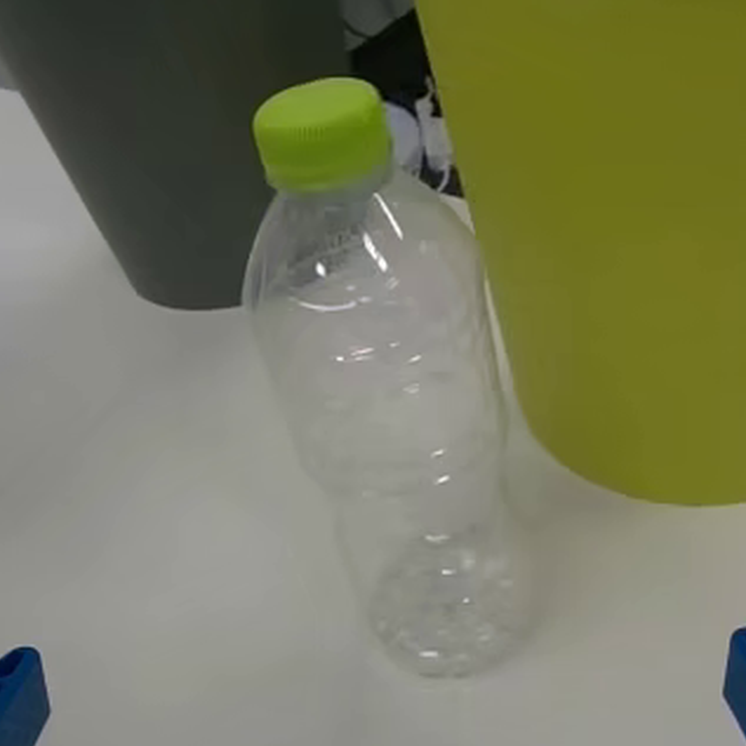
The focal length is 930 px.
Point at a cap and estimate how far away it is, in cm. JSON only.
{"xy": [323, 135], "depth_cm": 20.9}
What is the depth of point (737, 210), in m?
0.262
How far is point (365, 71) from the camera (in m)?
2.550
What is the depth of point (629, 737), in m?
0.299
